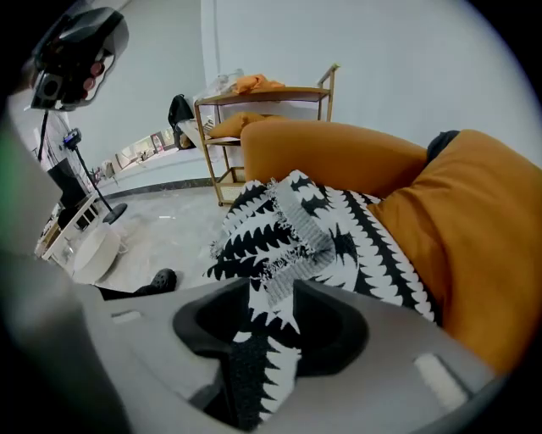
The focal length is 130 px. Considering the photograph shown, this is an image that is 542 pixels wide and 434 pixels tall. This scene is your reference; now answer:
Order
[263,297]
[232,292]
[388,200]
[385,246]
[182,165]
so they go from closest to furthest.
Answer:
1. [232,292]
2. [263,297]
3. [385,246]
4. [388,200]
5. [182,165]

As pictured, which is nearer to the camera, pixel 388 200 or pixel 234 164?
pixel 388 200

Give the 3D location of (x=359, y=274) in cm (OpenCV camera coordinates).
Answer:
(12.0, 8.0, 14.8)

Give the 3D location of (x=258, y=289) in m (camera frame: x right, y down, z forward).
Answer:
(-0.017, 0.093, 0.148)

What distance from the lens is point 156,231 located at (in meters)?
0.734

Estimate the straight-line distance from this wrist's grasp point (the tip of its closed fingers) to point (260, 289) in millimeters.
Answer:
58

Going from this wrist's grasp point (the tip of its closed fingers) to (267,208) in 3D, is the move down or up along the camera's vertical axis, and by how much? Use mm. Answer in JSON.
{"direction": "up", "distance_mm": 67}

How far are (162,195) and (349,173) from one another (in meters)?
1.601

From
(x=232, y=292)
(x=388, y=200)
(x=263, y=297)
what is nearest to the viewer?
(x=232, y=292)

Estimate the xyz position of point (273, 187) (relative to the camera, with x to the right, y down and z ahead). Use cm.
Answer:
(0.3, -5.7, 25.8)

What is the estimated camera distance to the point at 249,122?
473mm

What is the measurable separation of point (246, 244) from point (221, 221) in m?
0.665

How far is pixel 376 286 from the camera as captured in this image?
129mm

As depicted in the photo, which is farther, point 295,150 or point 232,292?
point 295,150

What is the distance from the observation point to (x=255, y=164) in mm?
303

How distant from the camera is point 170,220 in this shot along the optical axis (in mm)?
816

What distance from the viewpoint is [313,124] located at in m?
0.255

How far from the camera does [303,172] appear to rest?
0.300m

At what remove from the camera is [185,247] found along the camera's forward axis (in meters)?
0.639

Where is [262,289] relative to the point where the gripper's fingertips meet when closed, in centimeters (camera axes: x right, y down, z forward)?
(-0.5, 3.9, 4.1)

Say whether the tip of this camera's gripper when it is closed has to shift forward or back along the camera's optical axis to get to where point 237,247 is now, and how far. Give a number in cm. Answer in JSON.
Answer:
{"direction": "forward", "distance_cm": 9.0}

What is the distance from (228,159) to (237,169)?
11.4 cm

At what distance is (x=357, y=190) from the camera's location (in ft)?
1.045

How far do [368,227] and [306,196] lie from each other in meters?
0.137

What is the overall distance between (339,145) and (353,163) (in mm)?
60

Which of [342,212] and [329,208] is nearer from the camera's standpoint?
[329,208]

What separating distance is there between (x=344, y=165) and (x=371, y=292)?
0.273 meters
